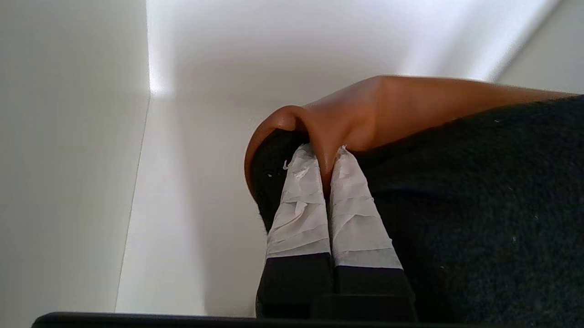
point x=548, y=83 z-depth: 63 cm
